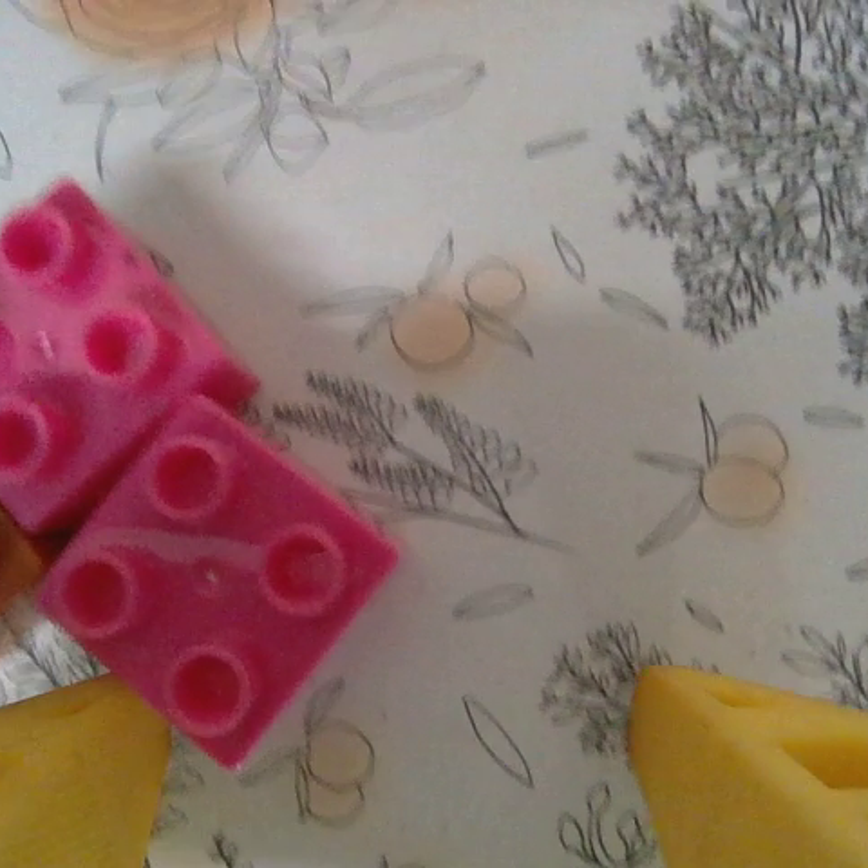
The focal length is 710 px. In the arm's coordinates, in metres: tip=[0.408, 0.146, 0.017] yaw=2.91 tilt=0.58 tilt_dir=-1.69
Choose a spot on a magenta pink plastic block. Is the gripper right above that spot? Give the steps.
Magenta pink plastic block: pixel (217, 579)
Where the gripper would land: (404, 697)
Gap right in the image ~ -0.019 m
Gap up in the image ~ 0.017 m
Image right, in the arm's axes = (cos(yaw), sin(yaw)) = (cos(2.91), sin(2.91)) = (-0.973, 0.230)
Image up, in the arm's axes = (-sin(yaw), cos(yaw)) = (-0.230, -0.973)
Move = gap right * image right + gap up * image up = -0.019 * (-0.973, 0.230) + 0.017 * (-0.230, -0.973) = (0.015, -0.021) m
Target = tip + move = (0.408, 0.146) + (0.015, -0.021) = (0.423, 0.125) m
Length of the move = sqrt(0.015**2 + (-0.021)**2) = 0.026 m
Lined up (within 0.02 m)? 0.026 >= 0.02, so no
